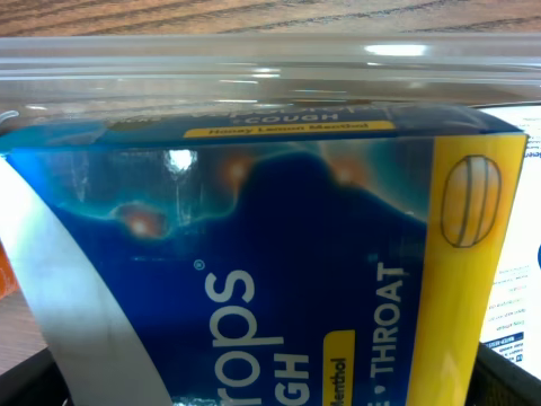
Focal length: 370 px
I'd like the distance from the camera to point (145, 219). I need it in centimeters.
Point (145, 219) sits about 5.5 centimeters away.
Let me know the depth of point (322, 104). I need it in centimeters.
Maybe 17.0 centimeters.
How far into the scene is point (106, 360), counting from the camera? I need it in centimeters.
It's 6.3 centimeters away.
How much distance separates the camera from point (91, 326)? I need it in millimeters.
Roughly 61 millimeters from the viewpoint.
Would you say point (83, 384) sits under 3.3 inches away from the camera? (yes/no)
yes
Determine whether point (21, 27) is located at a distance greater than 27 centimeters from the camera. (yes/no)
no
